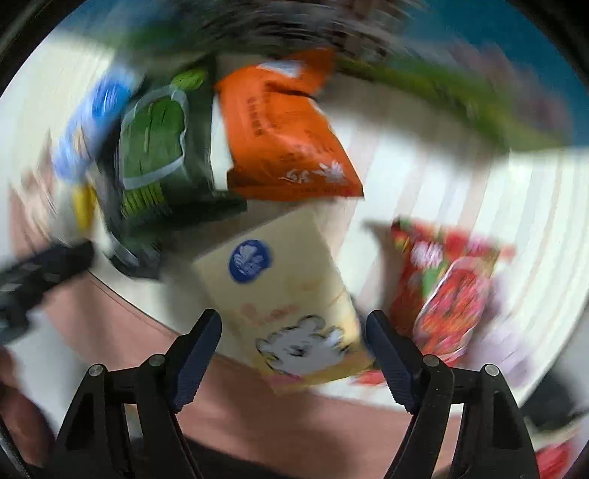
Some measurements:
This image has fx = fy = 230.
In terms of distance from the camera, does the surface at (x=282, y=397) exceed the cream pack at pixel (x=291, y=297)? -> Yes
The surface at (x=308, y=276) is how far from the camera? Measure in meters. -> 0.091 meters
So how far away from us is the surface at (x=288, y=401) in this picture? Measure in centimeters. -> 18.3 centimeters
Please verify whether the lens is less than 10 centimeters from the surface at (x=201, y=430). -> No
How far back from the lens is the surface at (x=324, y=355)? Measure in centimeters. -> 9.4 centimeters
